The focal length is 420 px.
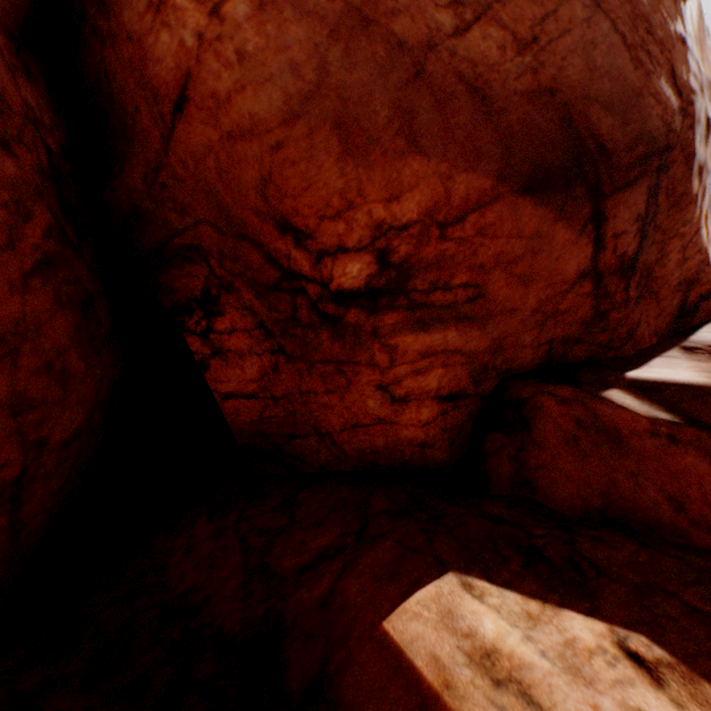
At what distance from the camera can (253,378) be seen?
6.76 m

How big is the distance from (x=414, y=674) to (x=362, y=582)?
988 mm

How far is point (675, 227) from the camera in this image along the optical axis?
683 centimetres

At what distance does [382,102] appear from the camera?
4936 millimetres

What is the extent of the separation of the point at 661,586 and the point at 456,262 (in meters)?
4.15

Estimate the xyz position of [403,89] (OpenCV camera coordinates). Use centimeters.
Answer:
(57, -306, 497)

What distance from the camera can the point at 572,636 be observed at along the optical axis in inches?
147

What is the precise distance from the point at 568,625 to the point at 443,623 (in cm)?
119

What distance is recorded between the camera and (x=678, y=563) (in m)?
4.30

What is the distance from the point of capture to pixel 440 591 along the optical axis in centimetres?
422

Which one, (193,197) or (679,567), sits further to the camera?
(193,197)

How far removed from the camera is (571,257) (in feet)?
19.1

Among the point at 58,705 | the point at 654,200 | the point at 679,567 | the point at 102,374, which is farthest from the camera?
the point at 654,200

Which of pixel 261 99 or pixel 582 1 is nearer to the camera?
pixel 261 99

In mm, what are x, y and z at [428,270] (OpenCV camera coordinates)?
(933, -1063, 5315)

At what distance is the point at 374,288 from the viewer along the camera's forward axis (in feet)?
17.9

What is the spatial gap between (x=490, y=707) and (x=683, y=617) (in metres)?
2.15

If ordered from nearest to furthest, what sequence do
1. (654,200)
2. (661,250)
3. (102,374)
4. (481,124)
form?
1. (481,124)
2. (102,374)
3. (654,200)
4. (661,250)

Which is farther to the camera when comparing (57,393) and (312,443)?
(312,443)

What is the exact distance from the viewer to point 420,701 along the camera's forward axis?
3405 mm

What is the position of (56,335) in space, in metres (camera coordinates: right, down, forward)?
(-3.07, -0.20, 4.52)

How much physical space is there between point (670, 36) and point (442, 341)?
551 cm

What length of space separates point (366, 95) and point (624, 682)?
6250 millimetres
